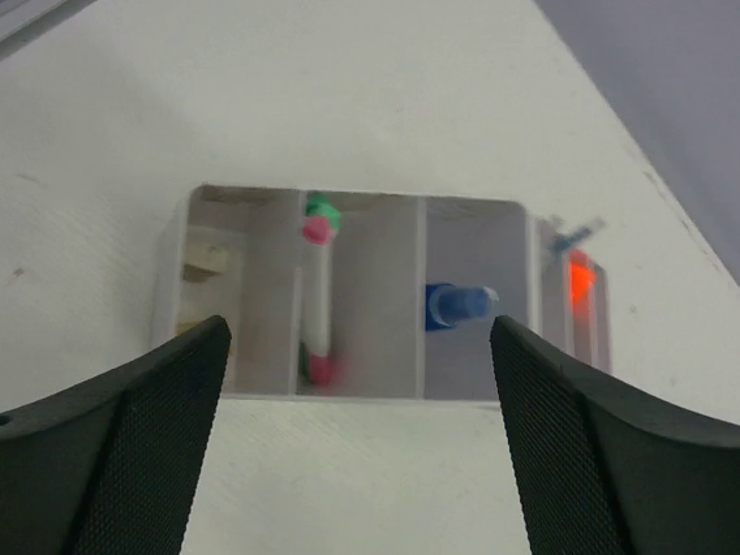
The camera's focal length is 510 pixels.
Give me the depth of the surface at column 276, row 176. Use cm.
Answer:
~32.5 centimeters
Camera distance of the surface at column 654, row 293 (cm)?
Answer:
~50.7 centimeters
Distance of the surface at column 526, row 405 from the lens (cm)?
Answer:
~11.2 centimeters
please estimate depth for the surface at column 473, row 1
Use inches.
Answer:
~17.3 inches
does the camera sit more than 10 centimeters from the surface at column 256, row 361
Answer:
Yes
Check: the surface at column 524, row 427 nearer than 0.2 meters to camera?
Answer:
Yes
